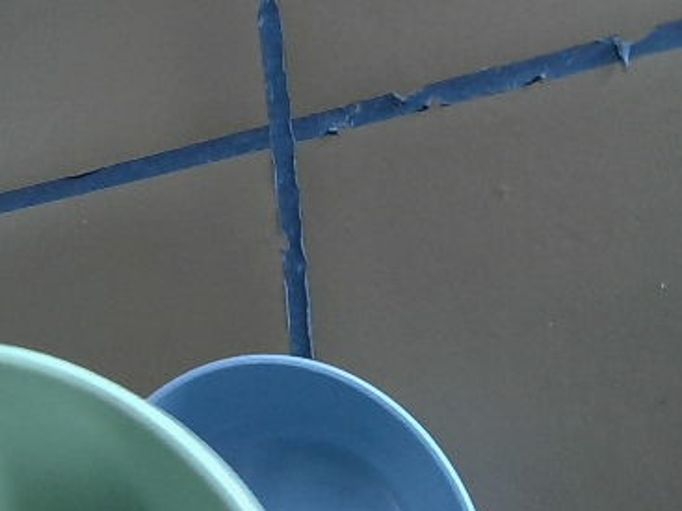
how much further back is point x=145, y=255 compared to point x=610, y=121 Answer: With point x=610, y=121 set to zero depth, point x=145, y=255 sits at 5.2cm.
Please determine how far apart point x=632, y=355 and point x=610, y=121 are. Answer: Measured point to point, point x=632, y=355 and point x=610, y=121 are 8.0cm apart.
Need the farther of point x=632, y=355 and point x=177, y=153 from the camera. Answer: Of point x=632, y=355 and point x=177, y=153, the one with the larger depth is point x=177, y=153.
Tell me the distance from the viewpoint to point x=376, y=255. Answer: Point x=376, y=255 is at a depth of 32.6cm.
